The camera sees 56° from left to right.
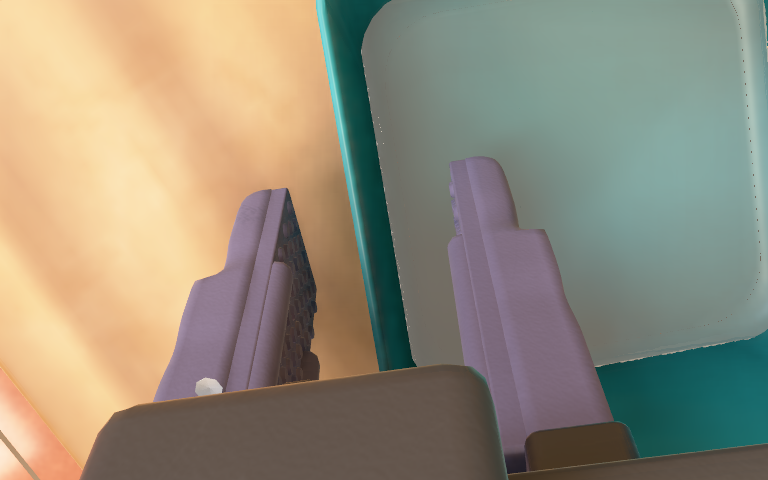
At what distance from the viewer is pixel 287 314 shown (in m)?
0.122

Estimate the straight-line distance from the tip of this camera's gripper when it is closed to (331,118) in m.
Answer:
0.055

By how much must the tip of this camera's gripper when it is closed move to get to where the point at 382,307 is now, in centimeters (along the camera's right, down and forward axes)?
(0.1, 1.6, -1.2)

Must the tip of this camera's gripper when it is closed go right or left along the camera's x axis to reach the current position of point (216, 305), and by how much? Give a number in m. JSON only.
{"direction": "left", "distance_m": 0.027}

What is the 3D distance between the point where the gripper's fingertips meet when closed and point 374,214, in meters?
0.005

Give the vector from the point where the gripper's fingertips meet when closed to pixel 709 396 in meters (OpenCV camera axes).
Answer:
(0.084, 0.043, 0.027)

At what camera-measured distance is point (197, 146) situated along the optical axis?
0.200 metres

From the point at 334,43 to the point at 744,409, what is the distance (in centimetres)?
13.2

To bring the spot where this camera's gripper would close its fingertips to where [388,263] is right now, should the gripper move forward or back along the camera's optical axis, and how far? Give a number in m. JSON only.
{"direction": "forward", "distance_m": 0.023}

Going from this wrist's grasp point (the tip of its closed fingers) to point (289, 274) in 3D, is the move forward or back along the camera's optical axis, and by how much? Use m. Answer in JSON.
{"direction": "back", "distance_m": 0.030}

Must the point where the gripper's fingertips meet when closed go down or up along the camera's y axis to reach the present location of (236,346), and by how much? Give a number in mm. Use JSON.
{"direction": "down", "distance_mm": 19}

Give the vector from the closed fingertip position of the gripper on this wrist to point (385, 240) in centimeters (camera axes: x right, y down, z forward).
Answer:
(0.1, 0.3, 2.5)

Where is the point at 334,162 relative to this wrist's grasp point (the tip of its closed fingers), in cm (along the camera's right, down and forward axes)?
(-1.3, -1.9, 4.5)

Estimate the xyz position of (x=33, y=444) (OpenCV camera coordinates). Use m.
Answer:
(-0.527, 0.307, 1.089)

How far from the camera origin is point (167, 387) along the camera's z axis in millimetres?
106

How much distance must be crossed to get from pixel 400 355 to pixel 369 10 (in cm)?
8.6

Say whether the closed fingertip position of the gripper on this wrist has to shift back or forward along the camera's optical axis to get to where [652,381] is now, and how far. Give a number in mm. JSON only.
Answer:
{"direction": "forward", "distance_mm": 39}

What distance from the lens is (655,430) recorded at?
0.175m

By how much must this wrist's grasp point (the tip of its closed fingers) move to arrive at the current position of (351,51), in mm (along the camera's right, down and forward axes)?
(-7, -41, 11)
